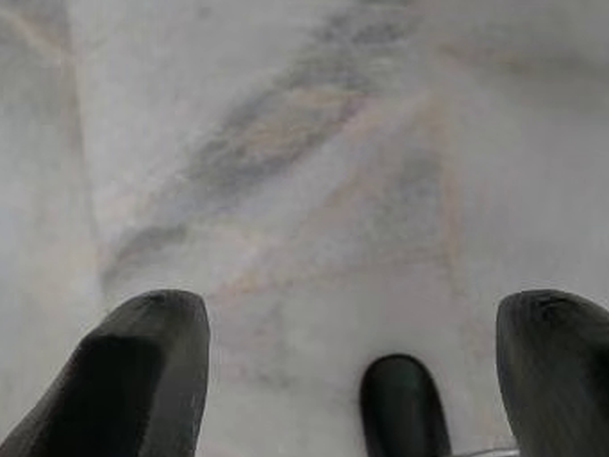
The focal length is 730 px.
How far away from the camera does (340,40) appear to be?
67.3 centimetres

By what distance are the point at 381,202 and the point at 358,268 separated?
0.209 ft

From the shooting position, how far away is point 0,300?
0.697m

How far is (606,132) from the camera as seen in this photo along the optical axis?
64.1 centimetres

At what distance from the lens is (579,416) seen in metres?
0.073

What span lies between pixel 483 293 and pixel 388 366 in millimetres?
107

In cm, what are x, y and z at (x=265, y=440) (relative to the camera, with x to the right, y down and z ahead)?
(-3.6, 19.5, 65.5)

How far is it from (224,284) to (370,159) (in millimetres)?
178

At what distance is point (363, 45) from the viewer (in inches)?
26.36

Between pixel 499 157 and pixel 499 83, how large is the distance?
0.068 m

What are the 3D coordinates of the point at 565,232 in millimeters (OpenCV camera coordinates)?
(231, 4, 638)

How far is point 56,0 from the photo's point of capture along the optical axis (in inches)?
28.20

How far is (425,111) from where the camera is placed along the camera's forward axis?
0.658m

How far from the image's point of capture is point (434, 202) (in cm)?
65.2

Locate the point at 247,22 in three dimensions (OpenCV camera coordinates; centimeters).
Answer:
(-5.4, -19.4, 68.6)

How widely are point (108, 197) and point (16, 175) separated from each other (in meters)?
0.097

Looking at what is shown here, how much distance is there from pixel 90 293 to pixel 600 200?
1.568 ft

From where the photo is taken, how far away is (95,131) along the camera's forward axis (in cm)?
69.8
